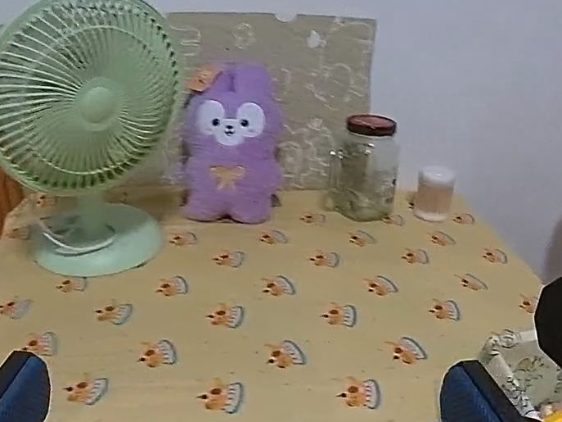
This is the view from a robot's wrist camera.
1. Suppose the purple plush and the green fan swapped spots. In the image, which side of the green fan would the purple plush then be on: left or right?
left
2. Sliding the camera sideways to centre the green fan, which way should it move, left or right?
left
